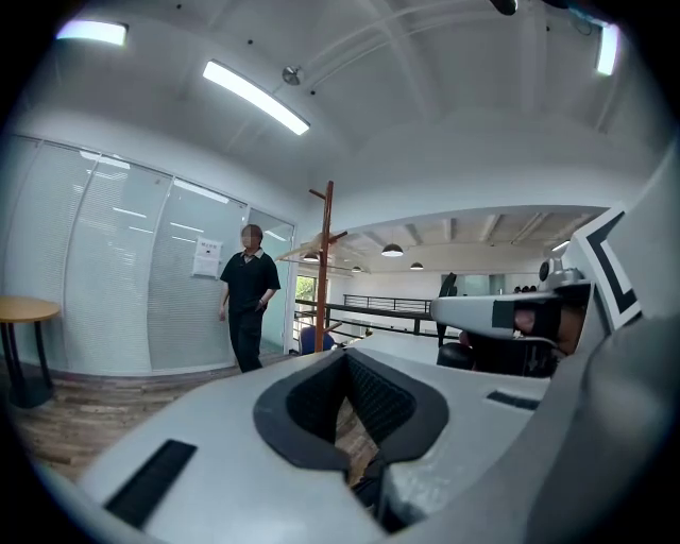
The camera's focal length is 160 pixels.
Input: Depth to the spot at x=407, y=168, please.
A. 2.0 metres
B. 1.0 metres
Output: A. 2.0 metres
Input: Depth to the spot at x=354, y=151, please.
A. 0.6 metres
B. 1.2 metres
C. 2.5 metres
Output: C. 2.5 metres
Input: Depth to the spot at x=465, y=261, please.
A. 5.1 metres
B. 3.6 metres
C. 2.5 metres
D. 7.3 metres
Output: A. 5.1 metres
Input: Depth to the spot at x=458, y=264, please.
A. 5.2 metres
B. 3.1 metres
Output: A. 5.2 metres
Input: Depth to the spot at x=322, y=328, please.
A. 0.7 metres
B. 1.1 metres
Output: A. 0.7 metres
